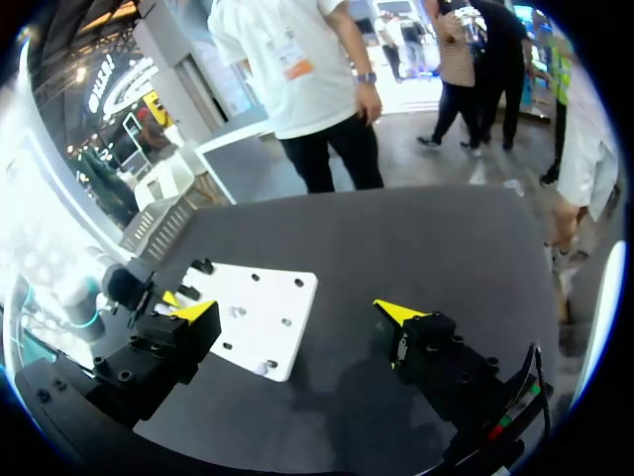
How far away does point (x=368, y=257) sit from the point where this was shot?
290 millimetres
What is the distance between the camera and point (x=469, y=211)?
257 millimetres
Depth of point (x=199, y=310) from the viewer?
84 millimetres
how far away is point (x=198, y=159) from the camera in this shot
2022 millimetres
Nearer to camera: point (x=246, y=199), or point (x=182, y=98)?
Point (x=246, y=199)
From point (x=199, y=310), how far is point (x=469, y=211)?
361 millimetres
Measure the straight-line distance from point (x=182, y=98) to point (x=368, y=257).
3563 millimetres
